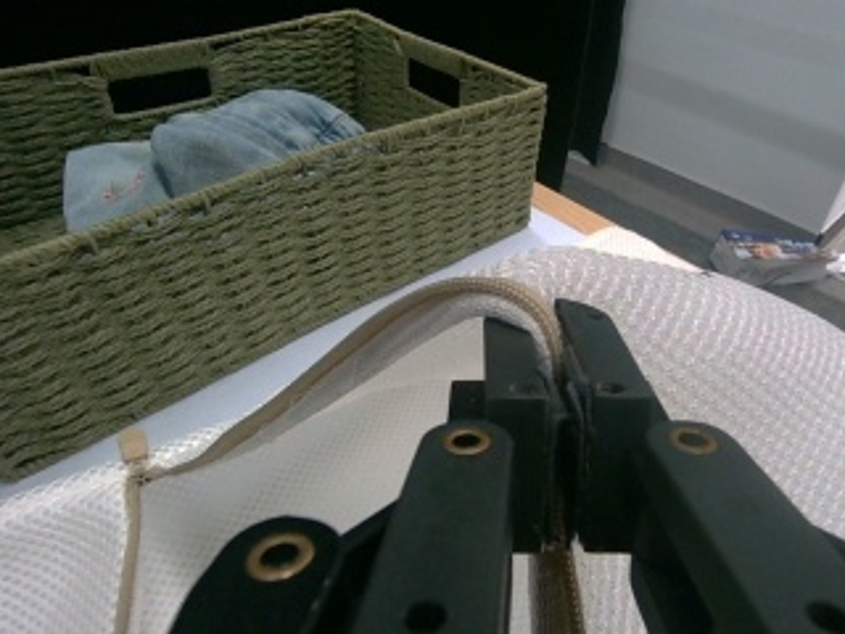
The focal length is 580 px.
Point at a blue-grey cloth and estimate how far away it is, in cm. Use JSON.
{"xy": [212, 143], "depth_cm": 36.1}
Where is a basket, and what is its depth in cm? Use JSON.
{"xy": [96, 320], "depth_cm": 27.5}
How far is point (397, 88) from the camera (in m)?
0.533
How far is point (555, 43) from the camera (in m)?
1.239
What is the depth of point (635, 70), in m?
1.611
